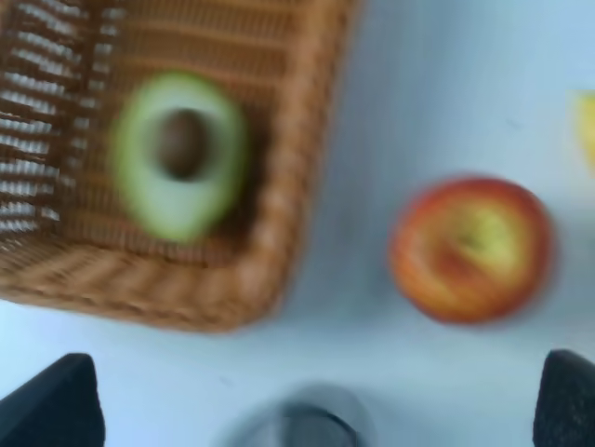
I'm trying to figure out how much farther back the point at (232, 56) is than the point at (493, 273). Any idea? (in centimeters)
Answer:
9.0
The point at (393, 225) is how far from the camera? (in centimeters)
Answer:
33.7
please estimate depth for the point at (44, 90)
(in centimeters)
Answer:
35.9
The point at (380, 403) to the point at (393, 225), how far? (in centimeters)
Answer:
10.3
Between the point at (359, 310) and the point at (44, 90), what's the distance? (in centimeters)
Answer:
23.9
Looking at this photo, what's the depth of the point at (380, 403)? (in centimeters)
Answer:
32.8
